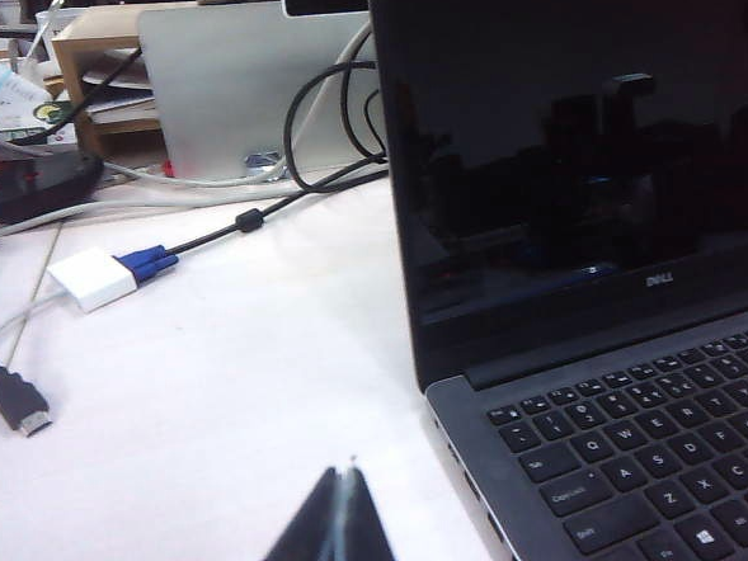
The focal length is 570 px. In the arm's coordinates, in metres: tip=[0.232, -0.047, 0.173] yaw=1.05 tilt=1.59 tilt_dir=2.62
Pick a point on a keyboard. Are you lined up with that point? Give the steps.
Keyboard: at (655, 434)
Spot straight below the gripper: below the image
Offset right in the image ≈ 0.122 m
Offset up in the image ≈ 0.139 m
Image right, in the arm's axes = (cos(yaw), sin(yaw)) = (cos(1.05), sin(1.05)) = (0.498, 0.867)
Image up, in the arm's axes = (-sin(yaw), cos(yaw)) = (-0.867, 0.498)
Move = offset right * image right + offset up * image up = 0.122 * (0.498, 0.867) + 0.139 * (-0.867, 0.498) = (-0.060, 0.175) m
New position = tip + move = (0.232, -0.047) + (-0.060, 0.175) = (0.172, 0.128) m
Distance to move = sqrt((-0.060)^2 + 0.175^2) = 0.185 m
Lined up (within 0.02 m)? 0.185 >= 0.02, so no
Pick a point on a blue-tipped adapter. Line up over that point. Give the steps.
Blue-tipped adapter: at (111, 276)
Spot straight below the gripper: below the image
Offset right in the image ≈ -0.204 m
Offset up in the image ≈ 0.287 m
Image right, in the arm's axes = (cos(yaw), sin(yaw)) = (cos(1.05), sin(1.05)) = (0.498, 0.867)
Image up, in the arm's axes = (-sin(yaw), cos(yaw)) = (-0.867, 0.498)
Move = offset right * image right + offset up * image up = -0.204 * (0.498, 0.867) + 0.287 * (-0.867, 0.498) = (-0.350, -0.034) m
New position = tip + move = (0.232, -0.047) + (-0.350, -0.034) = (-0.118, -0.081) m
Distance to move = sqrt((-0.350)^2 + (-0.034)^2) = 0.352 m
Already lined up (within 0.02 m)? 0.352 >= 0.02, so no
